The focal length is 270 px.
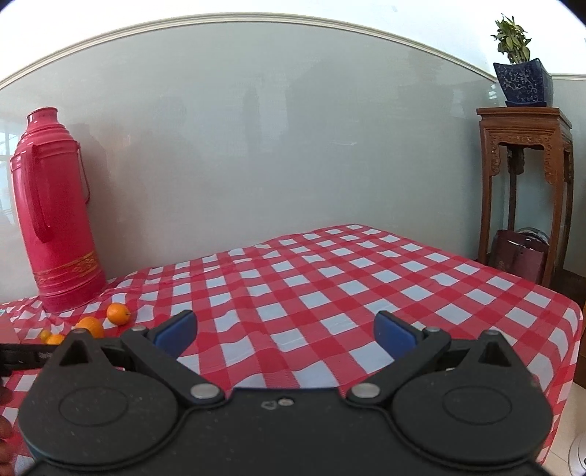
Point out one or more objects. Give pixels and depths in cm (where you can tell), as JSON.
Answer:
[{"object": "green plant", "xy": [513, 44]}, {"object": "carved wooden stand", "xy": [553, 146]}, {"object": "red-and-white checked tablecloth", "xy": [329, 293], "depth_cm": 34.6}]

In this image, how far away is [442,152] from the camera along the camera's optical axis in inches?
29.11

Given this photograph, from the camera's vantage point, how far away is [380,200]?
0.692 m

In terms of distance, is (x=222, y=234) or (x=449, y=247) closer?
(x=222, y=234)

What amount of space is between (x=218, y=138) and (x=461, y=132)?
0.814 meters

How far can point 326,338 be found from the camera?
0.840ft

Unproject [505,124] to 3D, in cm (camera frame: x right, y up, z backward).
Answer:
(67.6, 38.3, -57.0)

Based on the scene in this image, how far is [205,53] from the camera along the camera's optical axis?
462 millimetres

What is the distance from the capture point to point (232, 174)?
55.2 cm

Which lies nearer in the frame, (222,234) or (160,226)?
(160,226)

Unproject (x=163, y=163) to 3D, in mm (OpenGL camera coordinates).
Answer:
(-250, 174, -497)

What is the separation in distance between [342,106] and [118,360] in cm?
67.9

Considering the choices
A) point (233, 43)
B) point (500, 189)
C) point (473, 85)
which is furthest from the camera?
point (500, 189)

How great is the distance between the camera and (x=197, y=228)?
55.3 cm

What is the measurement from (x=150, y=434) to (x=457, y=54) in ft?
4.063

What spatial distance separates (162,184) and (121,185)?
90 mm

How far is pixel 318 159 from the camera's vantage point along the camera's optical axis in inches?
23.94

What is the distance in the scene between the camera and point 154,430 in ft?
0.132
